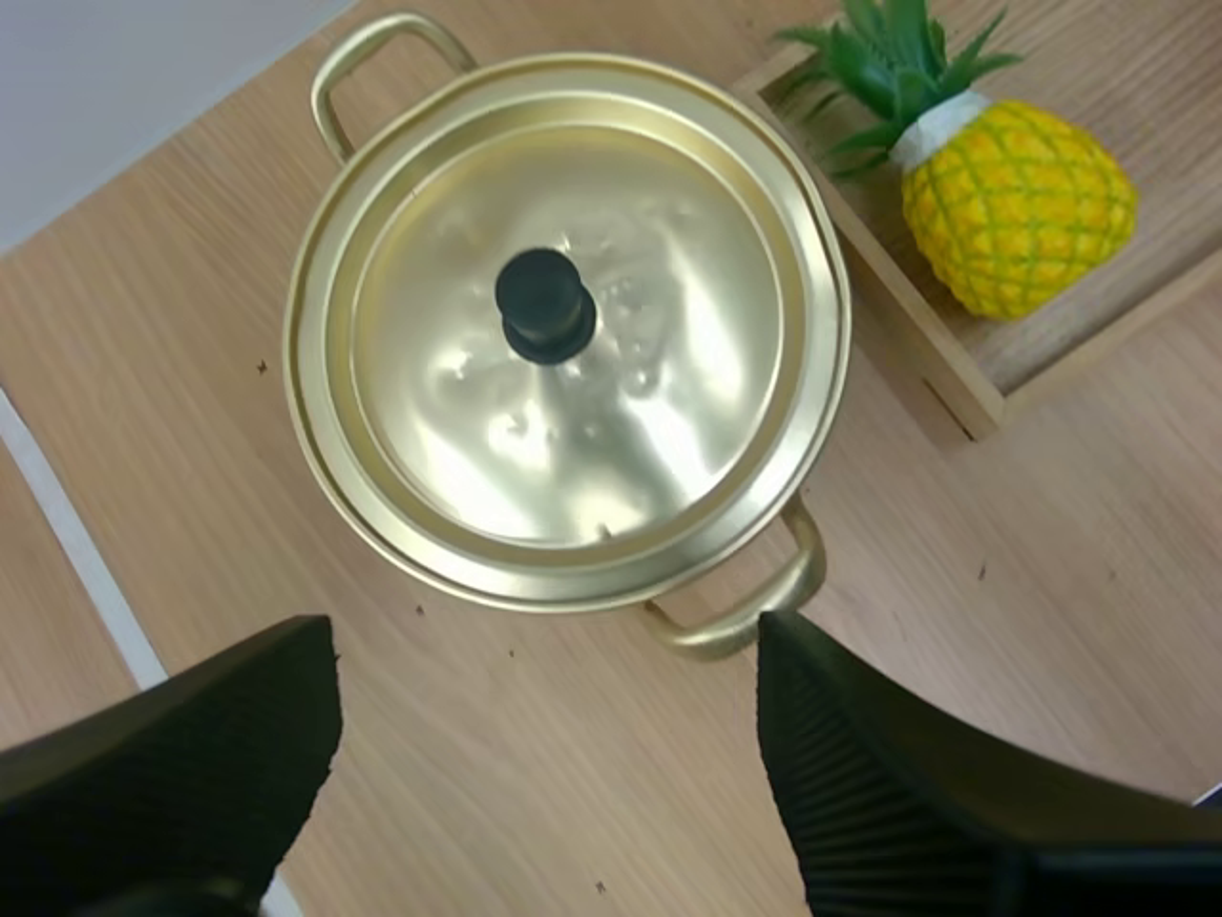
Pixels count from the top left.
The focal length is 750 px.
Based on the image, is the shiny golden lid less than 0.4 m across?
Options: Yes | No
Yes
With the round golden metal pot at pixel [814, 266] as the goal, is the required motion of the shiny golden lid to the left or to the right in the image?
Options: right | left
right
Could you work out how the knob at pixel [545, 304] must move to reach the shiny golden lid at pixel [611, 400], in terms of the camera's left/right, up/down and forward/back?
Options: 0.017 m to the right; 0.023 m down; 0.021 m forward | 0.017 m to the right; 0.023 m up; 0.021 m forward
0.017 m to the right; 0.023 m down; 0.021 m forward
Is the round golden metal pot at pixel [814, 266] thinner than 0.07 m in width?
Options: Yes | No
No
